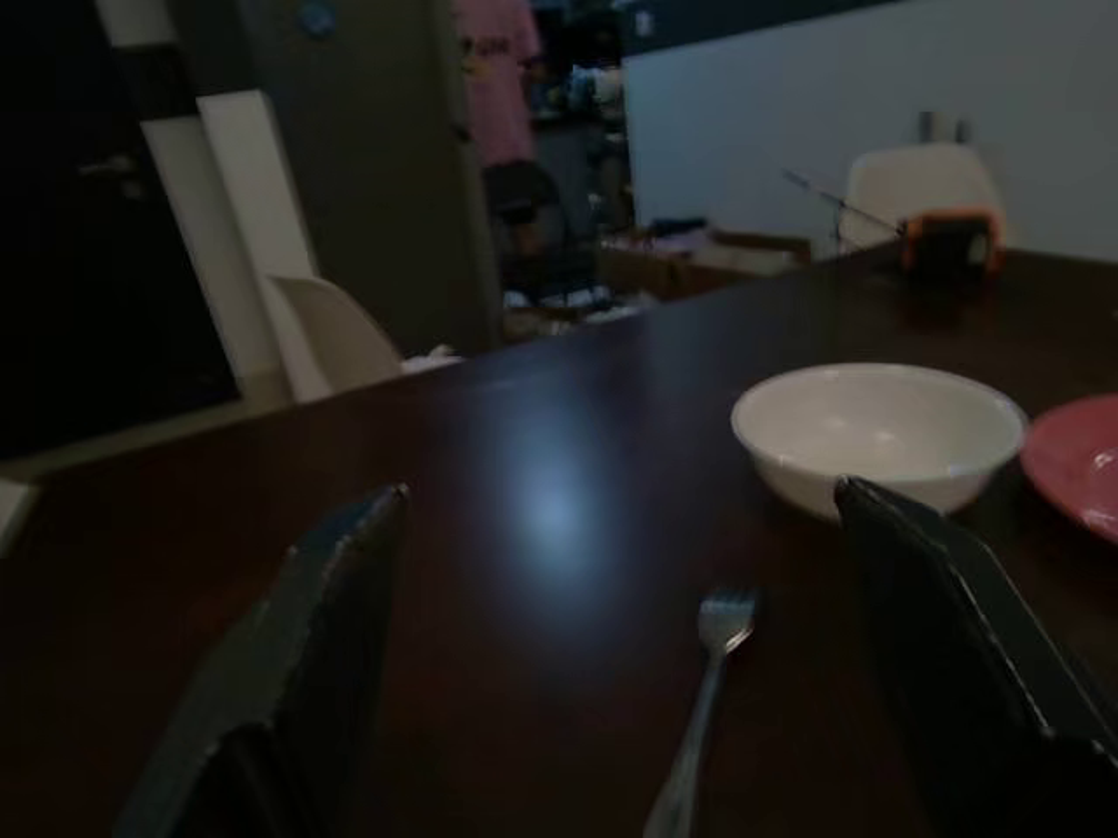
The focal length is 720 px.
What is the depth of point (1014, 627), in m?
0.073
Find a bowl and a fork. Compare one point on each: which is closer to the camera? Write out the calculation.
Bowl: pixel (879, 433), depth ≈ 42.6 cm
Fork: pixel (696, 725), depth ≈ 27.3 cm
Comparison: 27.3 < 42.6
Closer: fork
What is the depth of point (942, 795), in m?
0.079
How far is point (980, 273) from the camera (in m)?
0.726
